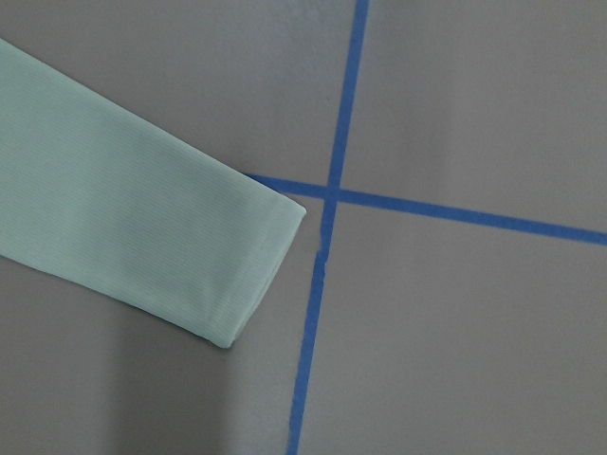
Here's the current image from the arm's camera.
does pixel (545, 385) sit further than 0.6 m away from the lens no
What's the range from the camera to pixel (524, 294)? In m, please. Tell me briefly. The camera is 0.348 m from pixel (524, 294).
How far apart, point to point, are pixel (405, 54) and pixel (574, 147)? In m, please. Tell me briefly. Roughly 0.154 m.
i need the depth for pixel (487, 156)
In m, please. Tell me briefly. Roughly 0.347 m.
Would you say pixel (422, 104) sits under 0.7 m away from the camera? yes
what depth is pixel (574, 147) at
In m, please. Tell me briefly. 0.349 m from the camera.
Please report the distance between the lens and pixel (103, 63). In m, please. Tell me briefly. Maybe 0.337 m.
